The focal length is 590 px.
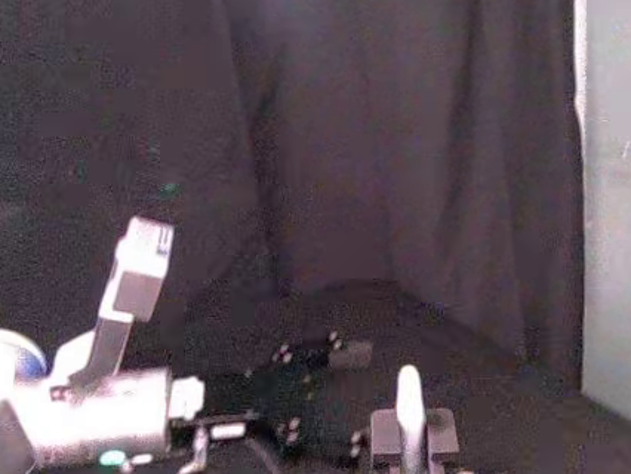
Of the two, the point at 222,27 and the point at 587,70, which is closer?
the point at 222,27

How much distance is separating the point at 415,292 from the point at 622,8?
0.52 m

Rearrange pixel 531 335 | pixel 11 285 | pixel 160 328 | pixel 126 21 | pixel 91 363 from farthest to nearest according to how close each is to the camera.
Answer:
pixel 531 335
pixel 160 328
pixel 11 285
pixel 126 21
pixel 91 363

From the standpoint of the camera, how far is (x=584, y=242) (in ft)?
2.89

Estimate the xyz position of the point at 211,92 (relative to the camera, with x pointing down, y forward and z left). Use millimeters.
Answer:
(-192, 782, 137)

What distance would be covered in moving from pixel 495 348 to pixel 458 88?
0.39 m

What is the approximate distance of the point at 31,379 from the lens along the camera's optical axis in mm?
407

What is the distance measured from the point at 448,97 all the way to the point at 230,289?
432 mm

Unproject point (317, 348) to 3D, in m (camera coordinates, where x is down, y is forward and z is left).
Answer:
(0.088, 0.469, -0.003)

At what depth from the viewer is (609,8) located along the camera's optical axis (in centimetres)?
77.0

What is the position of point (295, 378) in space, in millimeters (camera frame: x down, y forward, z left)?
(103, 437, 14)

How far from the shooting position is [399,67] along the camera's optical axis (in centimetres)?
83.3

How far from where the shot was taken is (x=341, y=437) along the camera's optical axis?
1.313ft

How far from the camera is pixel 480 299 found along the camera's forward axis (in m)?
0.95

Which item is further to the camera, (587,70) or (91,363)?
(587,70)

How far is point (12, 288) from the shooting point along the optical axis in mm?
789

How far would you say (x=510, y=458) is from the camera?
0.50 meters

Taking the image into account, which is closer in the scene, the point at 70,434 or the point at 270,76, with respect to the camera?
the point at 70,434

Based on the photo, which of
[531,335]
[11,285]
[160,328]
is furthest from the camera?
[531,335]

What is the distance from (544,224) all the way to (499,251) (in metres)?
0.08

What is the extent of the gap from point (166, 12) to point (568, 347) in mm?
780

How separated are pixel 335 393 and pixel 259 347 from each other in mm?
159

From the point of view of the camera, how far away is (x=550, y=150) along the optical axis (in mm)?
849
